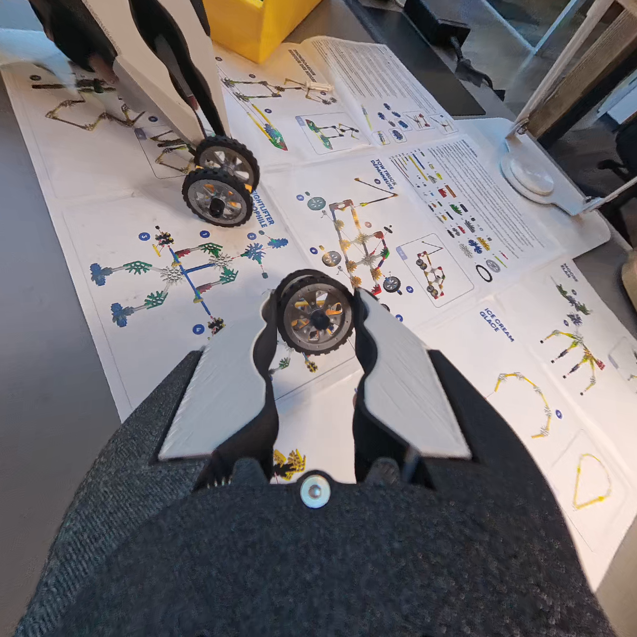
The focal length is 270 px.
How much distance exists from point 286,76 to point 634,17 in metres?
2.43

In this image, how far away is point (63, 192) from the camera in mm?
180

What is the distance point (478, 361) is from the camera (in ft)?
0.70

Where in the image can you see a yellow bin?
[262,24]

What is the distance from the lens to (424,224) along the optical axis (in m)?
0.26

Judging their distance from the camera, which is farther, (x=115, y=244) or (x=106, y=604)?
(x=115, y=244)

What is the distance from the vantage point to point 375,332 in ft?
0.33

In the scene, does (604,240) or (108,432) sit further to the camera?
(604,240)

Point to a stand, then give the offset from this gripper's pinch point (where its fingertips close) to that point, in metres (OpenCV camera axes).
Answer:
[530,179], offset (0.262, -0.157, 0.177)

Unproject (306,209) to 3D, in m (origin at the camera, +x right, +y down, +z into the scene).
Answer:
(-0.010, -0.094, 0.231)

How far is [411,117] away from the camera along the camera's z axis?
1.075 ft

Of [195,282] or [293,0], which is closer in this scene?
[195,282]

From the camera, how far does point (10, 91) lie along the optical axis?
199 mm

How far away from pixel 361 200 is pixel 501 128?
294 millimetres

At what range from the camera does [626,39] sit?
1451 mm

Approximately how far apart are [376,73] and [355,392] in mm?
404

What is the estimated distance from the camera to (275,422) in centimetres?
7.7

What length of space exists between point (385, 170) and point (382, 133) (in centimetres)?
5.9

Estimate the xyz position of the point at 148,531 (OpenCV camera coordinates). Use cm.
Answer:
(-2.9, 3.7, 4.6)
